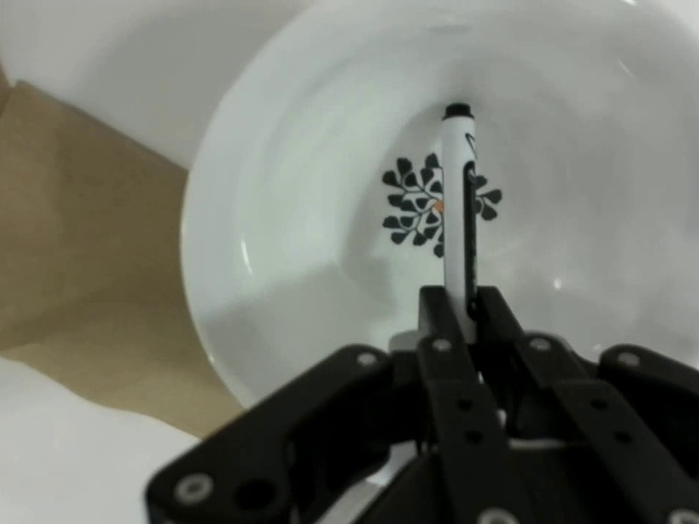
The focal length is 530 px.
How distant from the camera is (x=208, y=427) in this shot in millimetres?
226

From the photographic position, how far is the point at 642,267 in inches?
6.34

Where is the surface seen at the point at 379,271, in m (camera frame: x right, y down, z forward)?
(0.011, 0.004, 0.200)

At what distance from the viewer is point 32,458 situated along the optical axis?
0.233 meters

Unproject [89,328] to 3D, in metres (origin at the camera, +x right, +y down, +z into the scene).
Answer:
(-0.098, 0.025, 0.204)

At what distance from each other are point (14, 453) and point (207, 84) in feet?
0.592

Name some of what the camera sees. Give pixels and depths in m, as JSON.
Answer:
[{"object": "marker", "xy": [456, 211], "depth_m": 0.163}, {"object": "white bowl", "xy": [662, 218], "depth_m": 0.152}]

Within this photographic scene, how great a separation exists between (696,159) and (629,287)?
45 mm

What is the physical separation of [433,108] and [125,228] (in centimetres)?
11.3

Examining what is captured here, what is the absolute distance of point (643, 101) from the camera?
144 millimetres

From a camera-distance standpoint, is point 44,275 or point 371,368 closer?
point 371,368

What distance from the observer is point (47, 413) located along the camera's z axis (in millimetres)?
224

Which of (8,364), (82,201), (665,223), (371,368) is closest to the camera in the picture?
(371,368)

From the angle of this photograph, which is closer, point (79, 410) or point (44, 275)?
point (44, 275)

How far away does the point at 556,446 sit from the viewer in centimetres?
9.5

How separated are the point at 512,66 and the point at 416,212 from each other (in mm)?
57

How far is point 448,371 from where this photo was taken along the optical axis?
113 millimetres

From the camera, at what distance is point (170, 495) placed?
81mm
